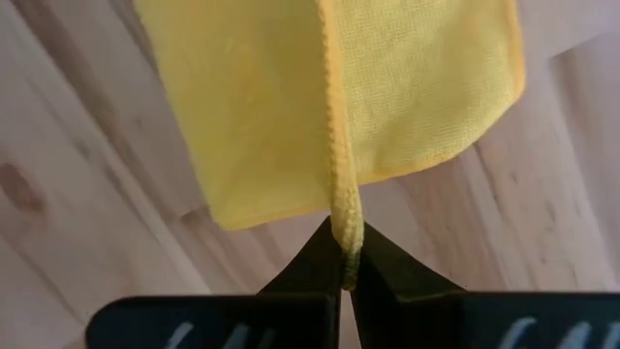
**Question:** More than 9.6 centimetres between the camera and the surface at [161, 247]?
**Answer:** Yep.

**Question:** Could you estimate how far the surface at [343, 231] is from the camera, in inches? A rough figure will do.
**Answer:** 3 inches.

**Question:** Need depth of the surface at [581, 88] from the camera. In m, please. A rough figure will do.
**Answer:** 0.16 metres.

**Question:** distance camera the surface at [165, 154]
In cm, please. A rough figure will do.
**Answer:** 17 centimetres.

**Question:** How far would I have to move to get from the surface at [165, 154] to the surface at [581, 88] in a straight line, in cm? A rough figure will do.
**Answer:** 22 centimetres.

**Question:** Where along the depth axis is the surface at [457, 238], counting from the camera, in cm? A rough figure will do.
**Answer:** 18 centimetres.

